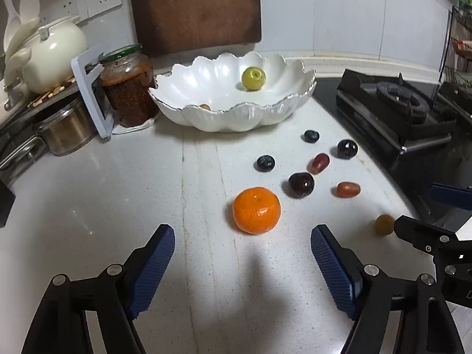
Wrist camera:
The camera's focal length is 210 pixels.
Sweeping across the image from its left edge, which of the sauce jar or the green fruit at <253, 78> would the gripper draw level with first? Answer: the sauce jar
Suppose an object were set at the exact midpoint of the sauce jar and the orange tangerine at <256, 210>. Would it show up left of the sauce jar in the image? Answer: no
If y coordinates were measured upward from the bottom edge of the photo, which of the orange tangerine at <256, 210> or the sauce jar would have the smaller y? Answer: the orange tangerine
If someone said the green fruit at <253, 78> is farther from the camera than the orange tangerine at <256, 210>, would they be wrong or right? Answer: right
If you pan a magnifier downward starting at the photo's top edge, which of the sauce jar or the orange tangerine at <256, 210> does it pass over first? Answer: the sauce jar
